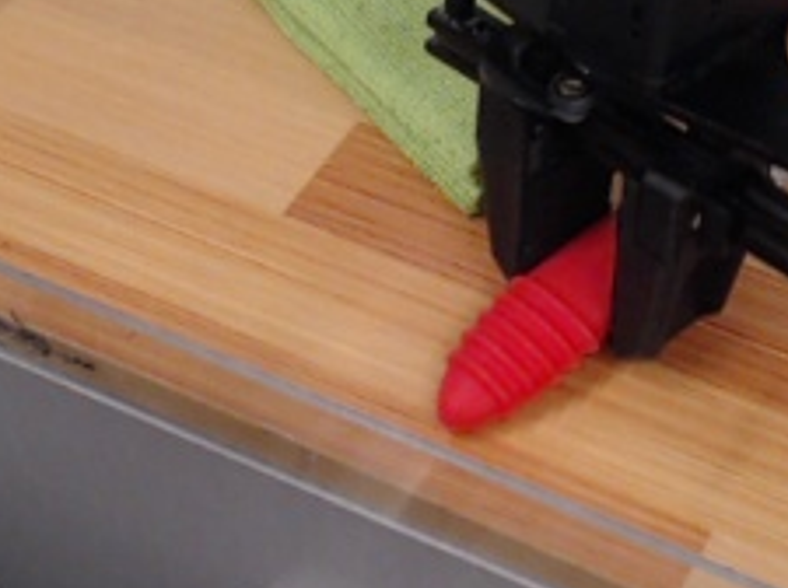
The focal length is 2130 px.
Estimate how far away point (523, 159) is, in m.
0.42
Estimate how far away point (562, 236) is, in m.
0.44
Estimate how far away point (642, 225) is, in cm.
39.9
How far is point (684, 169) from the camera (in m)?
0.39
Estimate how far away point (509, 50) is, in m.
0.42
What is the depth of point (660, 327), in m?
0.41
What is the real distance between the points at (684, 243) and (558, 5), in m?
0.05
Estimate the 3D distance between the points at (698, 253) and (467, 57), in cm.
6.8
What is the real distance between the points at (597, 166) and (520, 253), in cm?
2.4
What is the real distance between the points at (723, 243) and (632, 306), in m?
0.02
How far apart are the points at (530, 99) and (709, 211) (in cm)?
4.4
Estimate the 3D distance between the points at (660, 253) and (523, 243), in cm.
4.3
